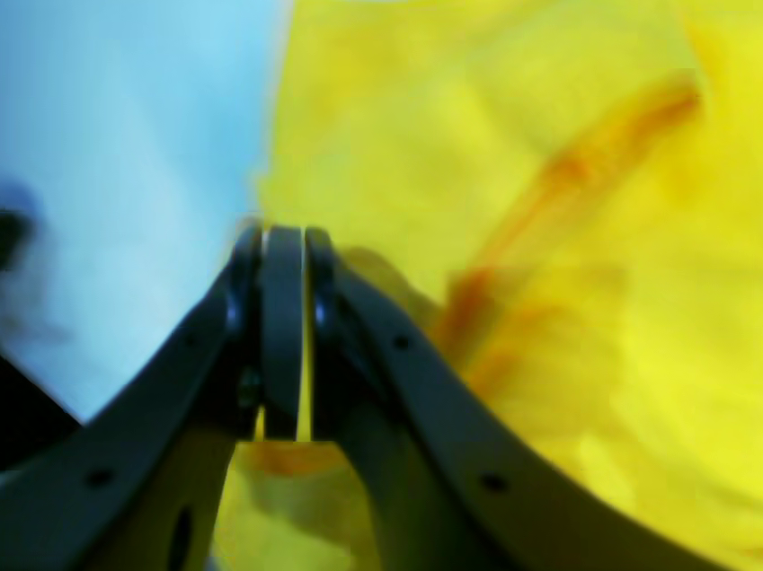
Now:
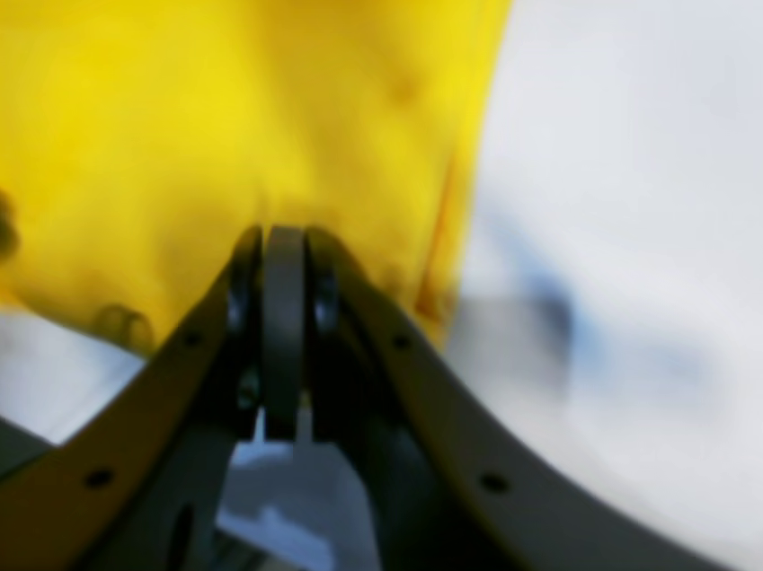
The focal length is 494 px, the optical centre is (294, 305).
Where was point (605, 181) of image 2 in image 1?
out of view
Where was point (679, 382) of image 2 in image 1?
out of view
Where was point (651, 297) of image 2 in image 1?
out of view
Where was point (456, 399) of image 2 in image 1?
on the gripper
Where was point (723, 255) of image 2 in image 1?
out of view
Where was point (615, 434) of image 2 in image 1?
out of view
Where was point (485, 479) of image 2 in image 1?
on the gripper
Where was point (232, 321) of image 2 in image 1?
on the gripper
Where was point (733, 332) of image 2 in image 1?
out of view
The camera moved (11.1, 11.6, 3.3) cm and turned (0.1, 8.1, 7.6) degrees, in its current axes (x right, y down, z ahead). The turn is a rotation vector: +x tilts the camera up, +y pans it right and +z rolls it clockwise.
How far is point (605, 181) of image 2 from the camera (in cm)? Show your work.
Same point in image 1: out of view, so can't triangulate
Depth ≈ 11.5 cm
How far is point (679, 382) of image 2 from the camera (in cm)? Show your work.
Same point in image 1: out of view, so can't triangulate
Depth ≈ 11.6 cm
